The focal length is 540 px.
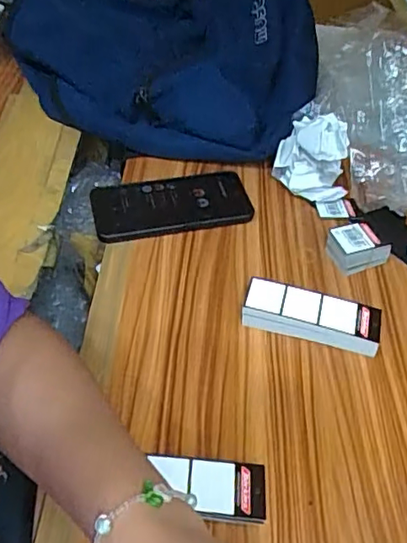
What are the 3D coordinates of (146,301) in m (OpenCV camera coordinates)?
(-0.055, 0.029, 0.521)

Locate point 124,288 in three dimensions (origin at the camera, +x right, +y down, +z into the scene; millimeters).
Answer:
(-78, 16, 530)

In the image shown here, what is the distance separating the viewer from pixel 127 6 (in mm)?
808

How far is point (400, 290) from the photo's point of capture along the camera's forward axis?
0.56 m

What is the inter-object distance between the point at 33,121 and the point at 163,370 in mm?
413

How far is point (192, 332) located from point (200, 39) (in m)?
0.45

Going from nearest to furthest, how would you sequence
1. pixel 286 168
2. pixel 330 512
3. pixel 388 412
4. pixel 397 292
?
pixel 330 512 → pixel 388 412 → pixel 397 292 → pixel 286 168

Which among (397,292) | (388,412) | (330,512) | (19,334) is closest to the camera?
(19,334)

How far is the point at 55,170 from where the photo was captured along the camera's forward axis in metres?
0.63

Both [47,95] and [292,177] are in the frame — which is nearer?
[292,177]

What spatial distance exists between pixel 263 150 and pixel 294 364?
0.880 ft

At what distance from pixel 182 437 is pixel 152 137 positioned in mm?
368

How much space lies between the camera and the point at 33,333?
14.09 inches

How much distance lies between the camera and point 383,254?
557 millimetres

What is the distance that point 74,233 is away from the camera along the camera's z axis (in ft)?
1.95

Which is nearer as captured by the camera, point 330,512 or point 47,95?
point 330,512

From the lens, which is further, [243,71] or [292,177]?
[243,71]

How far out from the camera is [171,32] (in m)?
0.78

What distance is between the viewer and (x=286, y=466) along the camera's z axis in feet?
1.39

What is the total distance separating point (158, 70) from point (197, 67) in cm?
5.2

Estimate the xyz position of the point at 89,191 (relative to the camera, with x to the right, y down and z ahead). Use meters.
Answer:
(-0.130, -0.092, 0.611)

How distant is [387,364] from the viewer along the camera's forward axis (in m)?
0.49

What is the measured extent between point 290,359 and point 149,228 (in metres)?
0.20
